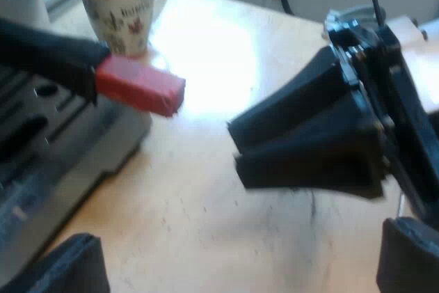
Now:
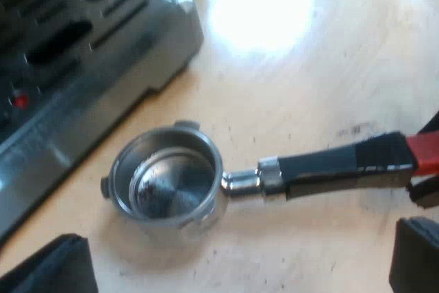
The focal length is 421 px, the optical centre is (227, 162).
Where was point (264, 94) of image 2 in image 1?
[211, 166]
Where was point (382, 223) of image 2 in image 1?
[325, 275]
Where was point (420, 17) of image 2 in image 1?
hidden
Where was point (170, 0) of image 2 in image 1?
hidden
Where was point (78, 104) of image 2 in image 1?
[37, 195]
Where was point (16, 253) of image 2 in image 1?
out of view
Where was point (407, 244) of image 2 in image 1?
on the gripper
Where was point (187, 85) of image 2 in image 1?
[140, 164]
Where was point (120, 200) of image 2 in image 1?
hidden
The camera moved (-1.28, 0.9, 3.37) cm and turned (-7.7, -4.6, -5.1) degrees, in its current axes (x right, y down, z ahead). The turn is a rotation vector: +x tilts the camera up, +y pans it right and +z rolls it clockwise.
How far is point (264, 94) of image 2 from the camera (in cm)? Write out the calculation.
Same point in image 1: (211, 166)
Lens distortion: small
Corrected for the turn = (211, 166) rotated by (7.7, 4.6, 5.1) degrees = (247, 109)
Disparity in x = 247 − 264 = -17 px
Pixels from centre = 247 − 227 = 20 px
Depth = (focal length × move right − pixels from centre × move ahead) / disparity = (421 × (-1.28) − 20 × 3.37) / (-17) = (-538.88 − 67.4) / (-17) = -606.28 / (-17) = 35.7 cm
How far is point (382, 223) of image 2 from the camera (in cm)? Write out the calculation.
Same point in image 1: (325, 275)
Lens distortion: small
Corrected for the turn = (325, 275) rotated by (7.7, 4.6, 5.1) degrees = (350, 227)
Disparity in x = 350 − 382 = -32 px
Pixels from centre = 350 − 227 = 123 px
Depth = (focal length × move right − pixels from centre × move ahead) / disparity = (421 × (-1.28) − 123 × 3.37) / (-32) = (-538.88 − 414.51) / (-32) = -953.39 / (-32) = 29.8 cm
